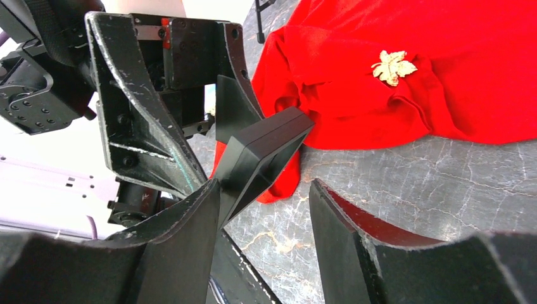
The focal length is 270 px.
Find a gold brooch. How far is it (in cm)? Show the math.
Pixel: (394, 68)
Opposite edges: (378, 76), (404, 56)
Size in the image = sqrt((404 - 378)^2 + (76 - 56)^2) = 33 px
Real size ≈ 3.2 cm
Distance = focal length * real size / size in the image = 270 * 3.2 / 33 = 26.2 cm
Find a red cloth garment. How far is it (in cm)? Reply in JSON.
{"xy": [465, 98], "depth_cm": 22.5}
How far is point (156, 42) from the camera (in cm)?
19.5
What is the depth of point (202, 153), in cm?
62.4
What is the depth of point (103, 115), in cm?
16.7
